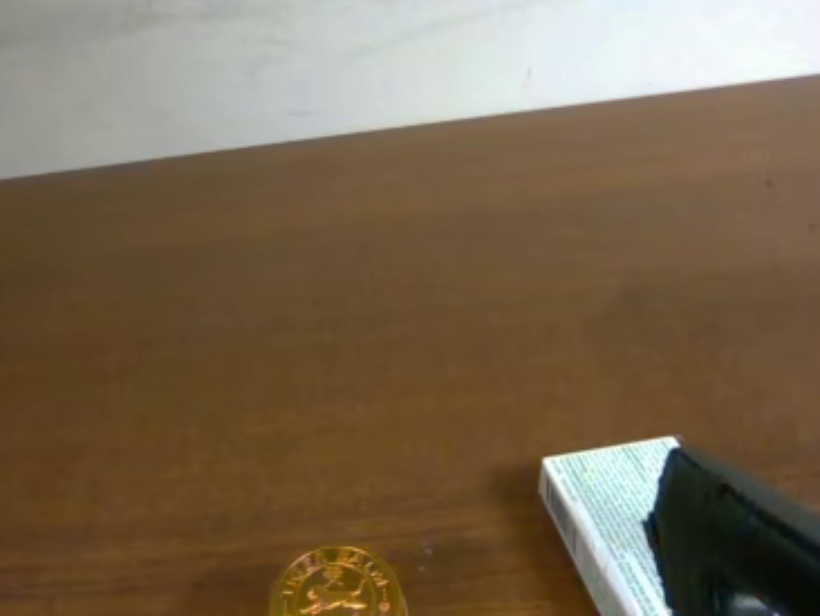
The planar move that aligns the end effector with the gold-capped jar @ x=339, y=599 is 0.3in to the right and 4.3in down.
The approach-axis offset between the TCP and the gold-capped jar @ x=339, y=599 is 2.7in.
